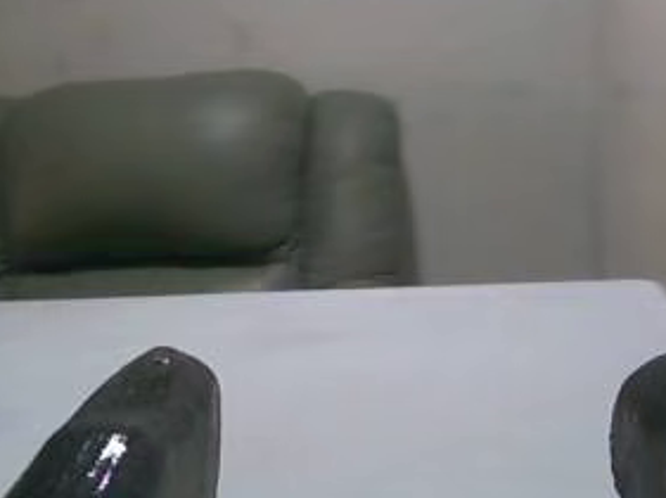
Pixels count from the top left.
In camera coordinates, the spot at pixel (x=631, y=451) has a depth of 97 millimetres.
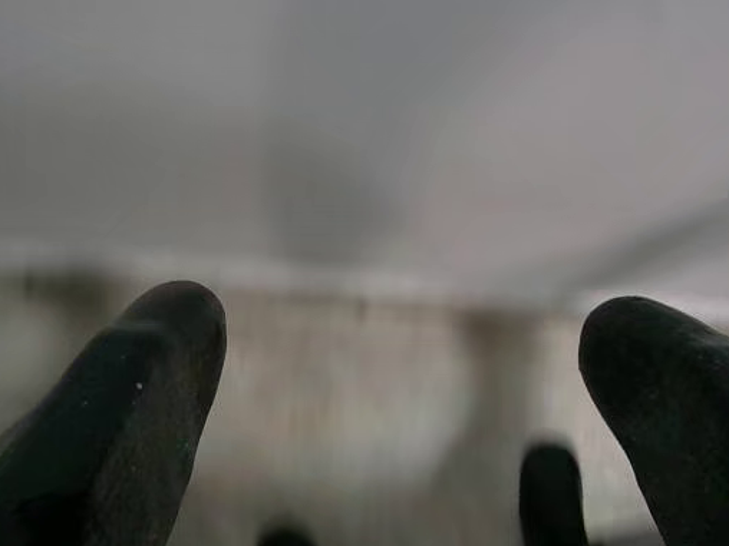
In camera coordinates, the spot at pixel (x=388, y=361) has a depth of 670 millimetres.
